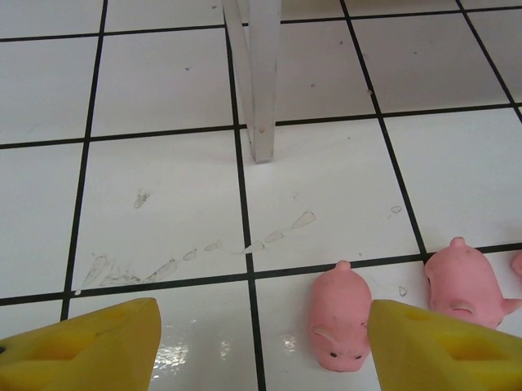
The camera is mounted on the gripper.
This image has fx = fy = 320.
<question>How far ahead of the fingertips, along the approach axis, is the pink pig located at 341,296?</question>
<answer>approx. 4.6 cm</answer>
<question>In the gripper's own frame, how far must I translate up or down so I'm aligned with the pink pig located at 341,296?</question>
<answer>down: 3.6 cm</answer>
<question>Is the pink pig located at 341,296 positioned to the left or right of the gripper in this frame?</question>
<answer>right</answer>
